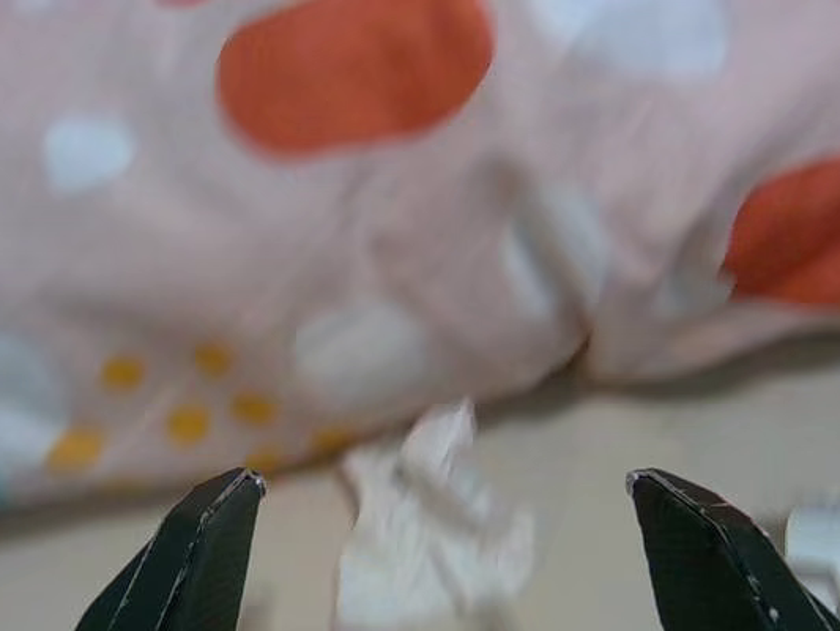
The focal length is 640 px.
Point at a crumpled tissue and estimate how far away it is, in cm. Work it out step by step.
Pixel: (429, 529)
Opposite edges: (396, 444), (446, 615)
Span in the image = sqrt((446 - 396)^2 + (615 - 444)^2) = 178 px
Real span ≈ 6.0 cm
Depth = focal length * real span / span in the image = 640 * 6.0 / 178 = 21.6 cm
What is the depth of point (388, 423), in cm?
22.2
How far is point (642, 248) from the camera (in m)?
0.190
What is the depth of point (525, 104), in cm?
18.0
